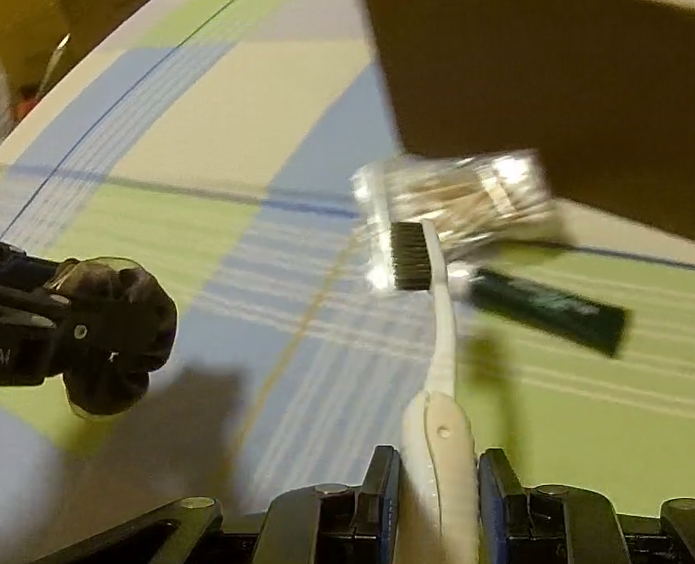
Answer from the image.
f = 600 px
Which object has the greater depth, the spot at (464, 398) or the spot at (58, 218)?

The spot at (58, 218)

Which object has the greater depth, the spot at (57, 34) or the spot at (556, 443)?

The spot at (57, 34)

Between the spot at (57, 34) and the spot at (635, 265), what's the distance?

About 1213 millimeters

